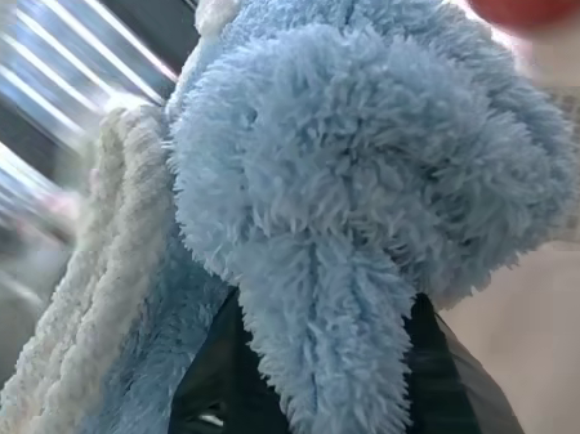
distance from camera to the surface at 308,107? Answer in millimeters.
It's 65 mm away.
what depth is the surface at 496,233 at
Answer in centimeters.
7.3 cm from the camera.
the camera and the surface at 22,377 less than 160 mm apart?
yes
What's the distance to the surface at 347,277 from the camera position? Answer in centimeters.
It's 6.3 cm away.
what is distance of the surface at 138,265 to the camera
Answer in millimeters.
Somewhere near 85 mm.
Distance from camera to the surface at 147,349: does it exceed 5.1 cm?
yes
